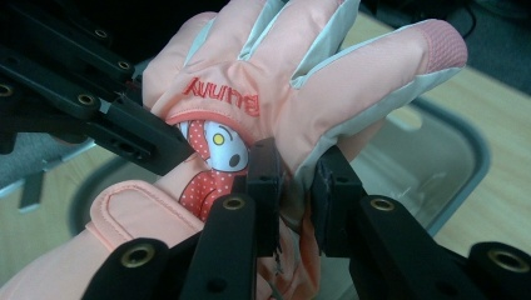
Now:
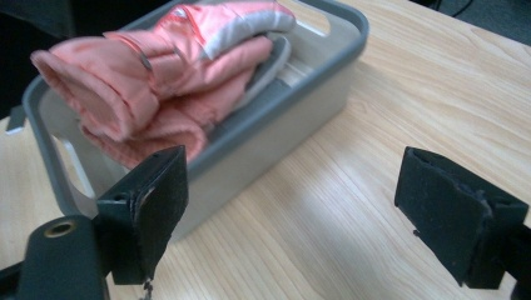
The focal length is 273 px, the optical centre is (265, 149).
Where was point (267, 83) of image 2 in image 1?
hidden
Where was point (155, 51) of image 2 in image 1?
hidden
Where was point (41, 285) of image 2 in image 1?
on the gripper
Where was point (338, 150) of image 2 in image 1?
hidden
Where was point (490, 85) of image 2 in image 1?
out of view
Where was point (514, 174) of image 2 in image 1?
out of view
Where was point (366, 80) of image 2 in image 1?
hidden
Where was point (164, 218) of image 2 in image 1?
on the gripper
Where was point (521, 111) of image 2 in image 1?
out of view
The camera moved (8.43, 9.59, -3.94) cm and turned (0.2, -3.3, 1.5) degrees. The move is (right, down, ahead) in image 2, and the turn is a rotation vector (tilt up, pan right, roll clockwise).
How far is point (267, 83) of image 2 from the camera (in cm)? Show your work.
Match in image 1: hidden, so can't triangulate
Depth by eye ≈ 28.4 cm
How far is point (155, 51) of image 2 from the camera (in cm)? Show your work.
Match in image 1: hidden, so can't triangulate
Depth by eye ≈ 17.3 cm
